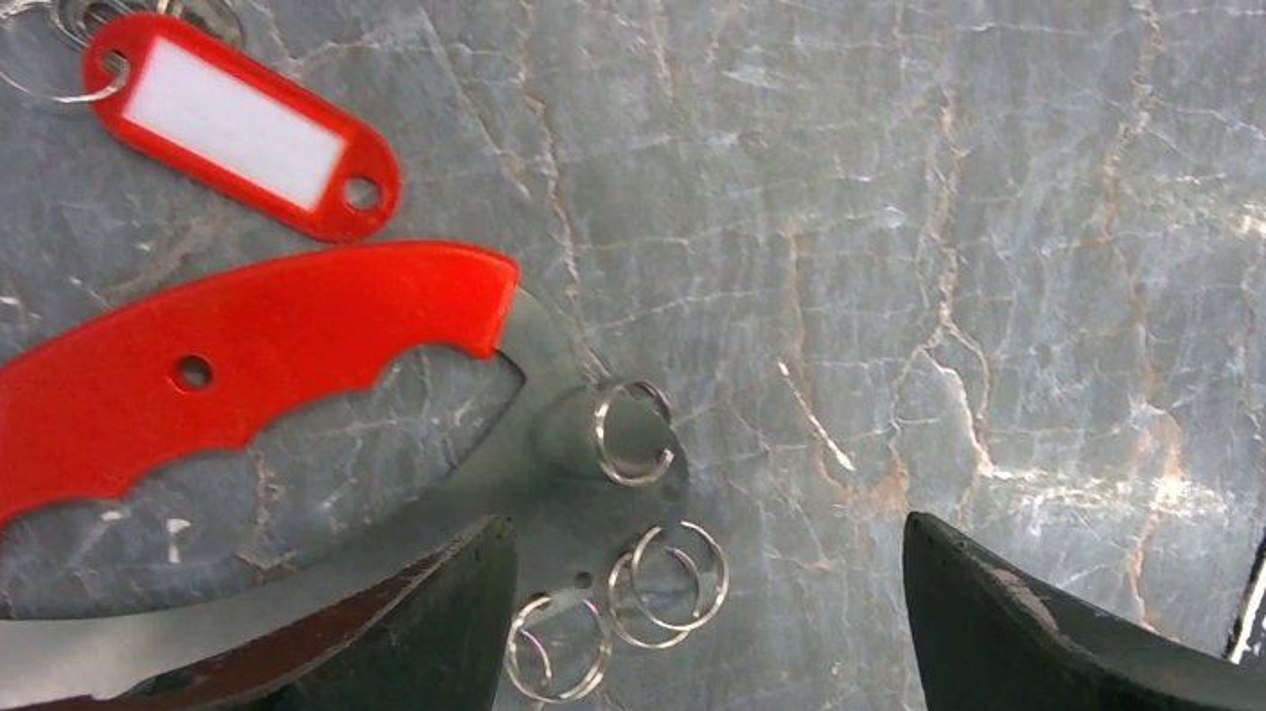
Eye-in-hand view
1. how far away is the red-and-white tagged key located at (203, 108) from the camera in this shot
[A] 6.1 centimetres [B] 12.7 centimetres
B
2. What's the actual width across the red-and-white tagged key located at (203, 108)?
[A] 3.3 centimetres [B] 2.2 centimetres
B
